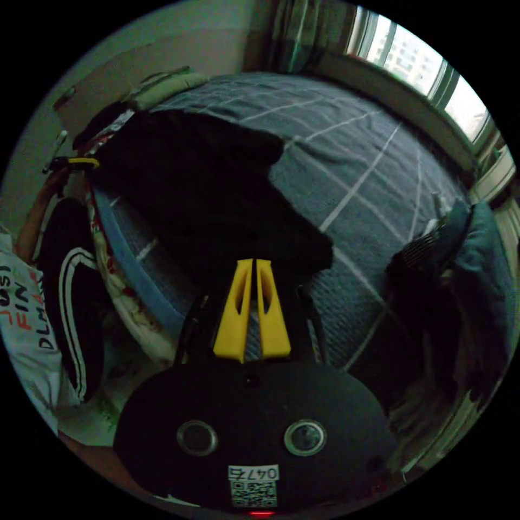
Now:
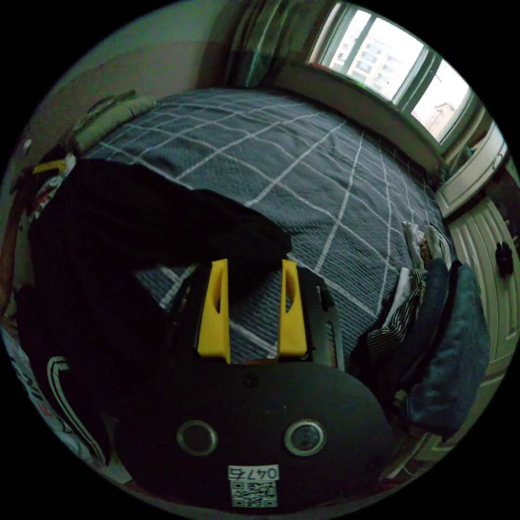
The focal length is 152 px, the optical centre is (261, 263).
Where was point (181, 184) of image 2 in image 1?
[244, 125]
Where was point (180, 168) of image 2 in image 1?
[242, 116]
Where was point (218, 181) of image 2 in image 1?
[273, 125]
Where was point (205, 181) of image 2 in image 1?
[263, 125]
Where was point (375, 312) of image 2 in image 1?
[407, 242]
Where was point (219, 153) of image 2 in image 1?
[273, 111]
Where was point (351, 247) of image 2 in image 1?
[383, 187]
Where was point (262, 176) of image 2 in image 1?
[308, 128]
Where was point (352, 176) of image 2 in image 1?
[387, 146]
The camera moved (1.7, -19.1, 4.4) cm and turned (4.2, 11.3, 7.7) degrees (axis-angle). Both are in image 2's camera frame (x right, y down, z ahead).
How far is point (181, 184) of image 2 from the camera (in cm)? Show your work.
In image 1: (244, 125)
Lens distortion: too large to triangulate
Depth by eye ≈ 30.7 cm
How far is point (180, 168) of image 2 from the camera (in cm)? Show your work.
In image 1: (242, 116)
Lens distortion: too large to triangulate
Depth by eye ≈ 32.4 cm
